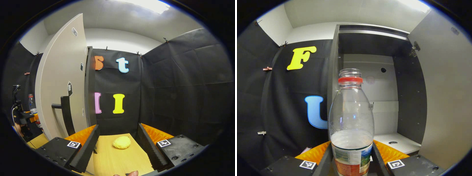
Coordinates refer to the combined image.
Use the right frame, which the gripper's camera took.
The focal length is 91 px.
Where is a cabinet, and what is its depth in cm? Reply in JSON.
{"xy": [374, 88], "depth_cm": 56.5}
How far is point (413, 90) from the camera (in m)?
0.379
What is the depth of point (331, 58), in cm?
26.2
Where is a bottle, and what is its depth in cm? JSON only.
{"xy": [352, 128], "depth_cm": 9.5}
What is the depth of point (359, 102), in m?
0.103
